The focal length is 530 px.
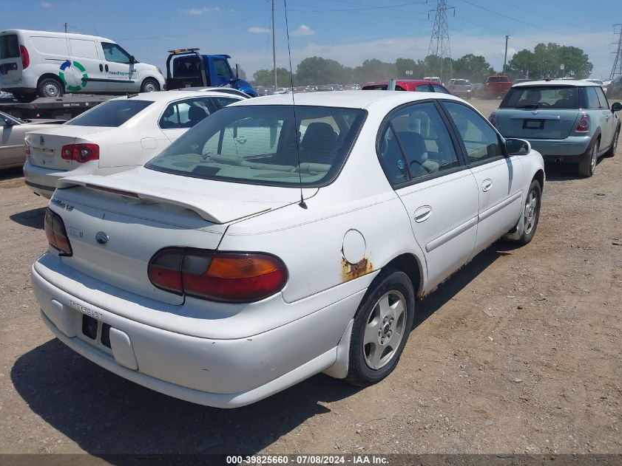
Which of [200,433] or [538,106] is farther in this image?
[538,106]

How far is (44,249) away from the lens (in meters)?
5.73

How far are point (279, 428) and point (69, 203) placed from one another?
5.43ft

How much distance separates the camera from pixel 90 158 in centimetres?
622

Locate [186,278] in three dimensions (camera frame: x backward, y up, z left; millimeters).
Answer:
(-2334, -201, 544)

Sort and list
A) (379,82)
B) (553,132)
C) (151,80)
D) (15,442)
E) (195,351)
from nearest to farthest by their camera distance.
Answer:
1. (195,351)
2. (15,442)
3. (553,132)
4. (379,82)
5. (151,80)

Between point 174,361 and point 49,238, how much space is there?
1.29 meters

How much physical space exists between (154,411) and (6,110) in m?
12.0

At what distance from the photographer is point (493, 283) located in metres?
4.75

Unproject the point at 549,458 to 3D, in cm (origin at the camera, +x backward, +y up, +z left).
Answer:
(-257, -109, -115)

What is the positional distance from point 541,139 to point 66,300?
27.6 ft

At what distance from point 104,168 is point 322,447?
4.85m

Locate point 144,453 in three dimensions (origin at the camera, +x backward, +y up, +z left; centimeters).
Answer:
(-262, -108, 82)

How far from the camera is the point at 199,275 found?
2305mm

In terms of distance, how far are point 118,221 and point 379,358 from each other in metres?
1.65

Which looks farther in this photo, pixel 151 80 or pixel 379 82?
pixel 151 80

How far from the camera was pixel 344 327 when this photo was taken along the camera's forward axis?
2707 millimetres

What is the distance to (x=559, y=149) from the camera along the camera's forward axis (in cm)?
901

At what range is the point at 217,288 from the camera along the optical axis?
7.48 feet

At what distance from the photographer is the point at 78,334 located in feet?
8.93

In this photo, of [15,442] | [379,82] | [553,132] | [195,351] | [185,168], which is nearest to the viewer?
[195,351]

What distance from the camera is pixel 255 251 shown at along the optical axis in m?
2.29

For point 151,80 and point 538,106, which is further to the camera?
point 151,80
